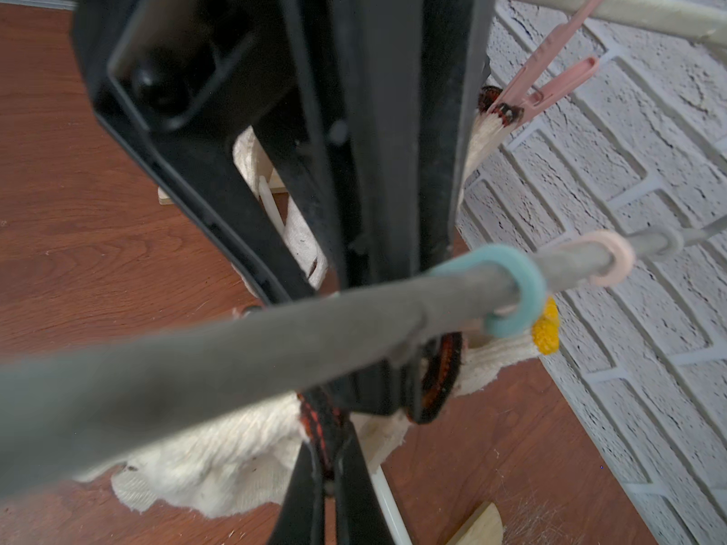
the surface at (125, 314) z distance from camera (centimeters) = 25
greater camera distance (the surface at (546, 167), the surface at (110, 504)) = surface at (546, 167)
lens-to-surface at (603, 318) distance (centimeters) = 42
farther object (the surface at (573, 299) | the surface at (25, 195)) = surface at (573, 299)
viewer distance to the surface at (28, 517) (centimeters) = 18
